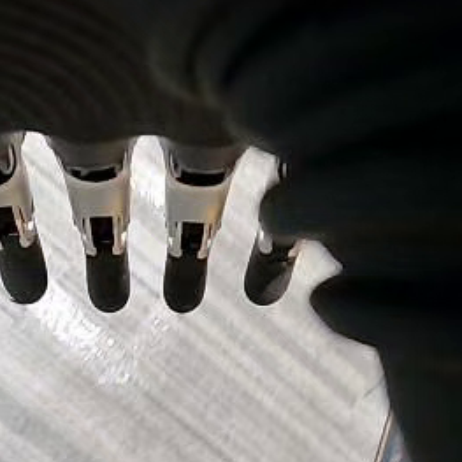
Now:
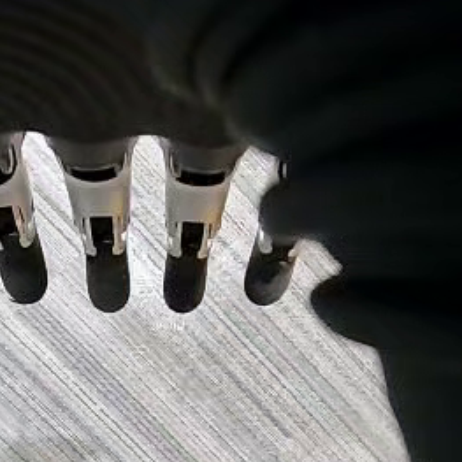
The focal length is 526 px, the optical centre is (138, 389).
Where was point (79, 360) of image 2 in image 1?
[25, 425]
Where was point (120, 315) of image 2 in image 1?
[62, 374]
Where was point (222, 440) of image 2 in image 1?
out of view
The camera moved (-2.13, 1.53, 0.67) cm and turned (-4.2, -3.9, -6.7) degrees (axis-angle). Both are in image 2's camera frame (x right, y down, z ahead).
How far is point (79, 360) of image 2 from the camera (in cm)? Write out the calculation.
In image 1: (25, 425)
Lens distortion: small
Without the rotation = (25, 425) rotated by (4.2, 3.9, 6.7) degrees = (61, 375)
Shift in x = 61 - 79 = -18 px
Pixels from centre = 61 - 138 = -77 px
Depth = (focal length × move right - pixels from centre × move ahead) / shift = (526 × (-2.13) - (-77) × 0.67) / (-18) = (-1120.38 - (-51.59)) / (-18) = -1068.79 / (-18) = 59.4 cm
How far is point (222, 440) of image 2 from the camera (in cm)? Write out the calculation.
In image 1: out of view, so can't triangulate
Depth ≈ 63.6 cm
